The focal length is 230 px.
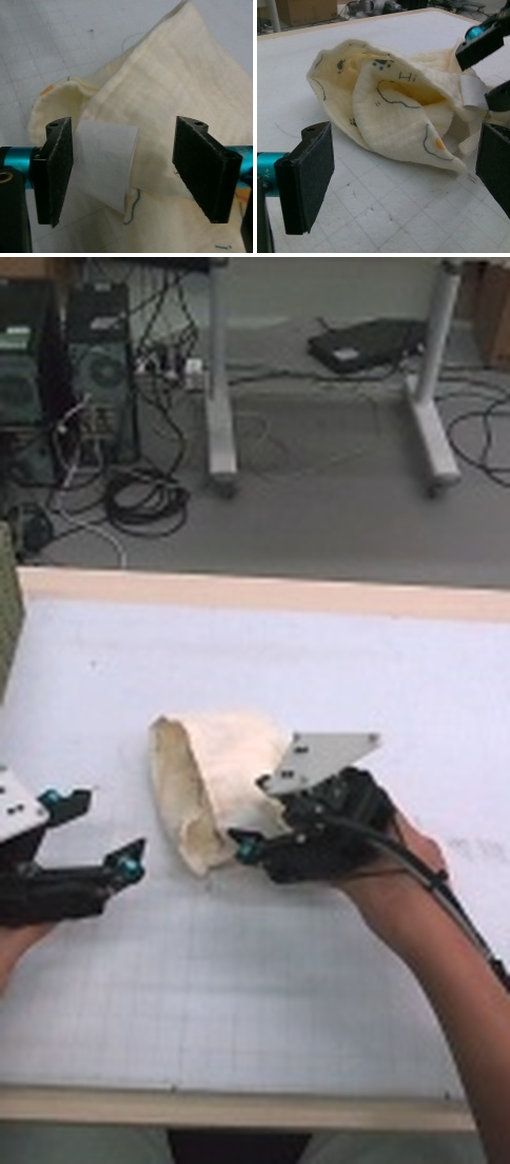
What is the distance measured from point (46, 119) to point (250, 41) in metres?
0.26

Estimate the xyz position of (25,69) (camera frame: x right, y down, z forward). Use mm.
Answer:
(-84, -48, 183)

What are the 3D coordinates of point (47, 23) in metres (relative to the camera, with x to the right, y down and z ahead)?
(-0.077, -0.101, 0.218)

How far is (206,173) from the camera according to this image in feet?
0.26

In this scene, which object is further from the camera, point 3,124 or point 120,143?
point 3,124

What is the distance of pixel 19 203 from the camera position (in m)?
0.05

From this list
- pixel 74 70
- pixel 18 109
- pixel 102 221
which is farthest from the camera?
pixel 74 70

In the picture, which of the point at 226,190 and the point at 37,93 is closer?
the point at 226,190

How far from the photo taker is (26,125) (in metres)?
0.16

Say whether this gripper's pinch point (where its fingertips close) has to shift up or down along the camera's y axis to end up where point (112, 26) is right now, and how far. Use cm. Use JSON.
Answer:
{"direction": "up", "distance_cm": 11.0}

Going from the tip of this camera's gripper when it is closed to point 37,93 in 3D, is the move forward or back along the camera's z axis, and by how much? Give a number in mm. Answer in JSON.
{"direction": "forward", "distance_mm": 61}

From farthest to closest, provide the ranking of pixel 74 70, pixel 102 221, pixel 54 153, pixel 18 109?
1. pixel 74 70
2. pixel 18 109
3. pixel 102 221
4. pixel 54 153

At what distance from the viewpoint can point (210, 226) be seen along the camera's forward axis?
0.15 m

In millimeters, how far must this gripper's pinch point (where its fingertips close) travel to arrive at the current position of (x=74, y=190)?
54

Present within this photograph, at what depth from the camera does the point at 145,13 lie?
26.4 cm

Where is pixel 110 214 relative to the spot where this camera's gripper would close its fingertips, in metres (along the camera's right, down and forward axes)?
(-0.006, 0.048, 0.029)

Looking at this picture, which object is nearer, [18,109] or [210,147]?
[210,147]

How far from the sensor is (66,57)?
20.0 centimetres

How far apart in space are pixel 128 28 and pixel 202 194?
0.678 ft

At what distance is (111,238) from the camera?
0.443ft

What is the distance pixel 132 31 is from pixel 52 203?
0.703 feet

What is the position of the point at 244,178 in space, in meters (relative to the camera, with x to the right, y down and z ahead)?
(0.036, 0.016, 0.076)

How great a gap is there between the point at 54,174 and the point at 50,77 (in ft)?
0.44

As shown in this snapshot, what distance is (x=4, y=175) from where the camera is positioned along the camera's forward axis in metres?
0.06

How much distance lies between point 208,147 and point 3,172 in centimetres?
6.3

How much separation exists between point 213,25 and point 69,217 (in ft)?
0.87

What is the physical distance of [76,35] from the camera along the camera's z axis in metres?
0.22
